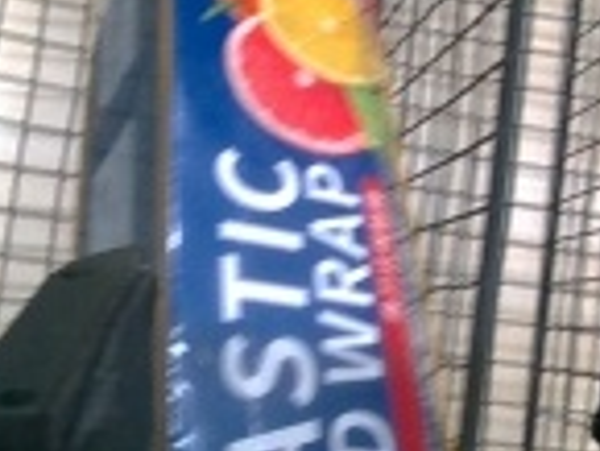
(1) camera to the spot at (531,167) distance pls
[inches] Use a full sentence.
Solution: Seen from the camera, the spot at (531,167) lies at a depth of 12.6 in.
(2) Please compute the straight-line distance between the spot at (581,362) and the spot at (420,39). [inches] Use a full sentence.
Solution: The actual distance between the spot at (581,362) and the spot at (420,39) is close to 5.0 in.
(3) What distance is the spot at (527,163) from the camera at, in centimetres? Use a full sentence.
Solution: The spot at (527,163) has a depth from the camera of 32.0 cm.
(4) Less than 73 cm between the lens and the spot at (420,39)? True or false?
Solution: True.
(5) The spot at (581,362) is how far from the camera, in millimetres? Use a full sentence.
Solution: The distance from the camera to the spot at (581,362) is 319 mm.
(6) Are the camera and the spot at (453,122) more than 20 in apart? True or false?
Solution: False.
